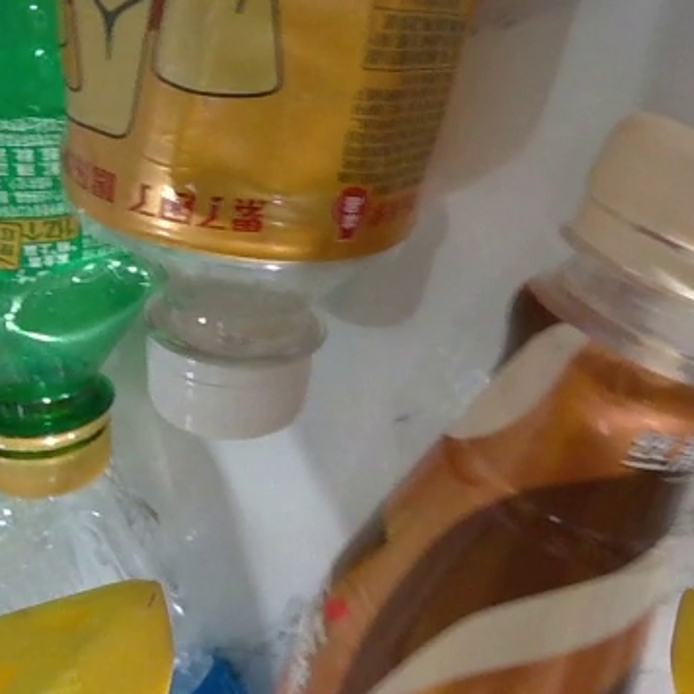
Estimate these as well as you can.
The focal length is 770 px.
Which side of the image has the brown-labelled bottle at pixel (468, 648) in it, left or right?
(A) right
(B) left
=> A
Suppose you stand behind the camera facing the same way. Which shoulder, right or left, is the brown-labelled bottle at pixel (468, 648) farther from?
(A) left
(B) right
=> A
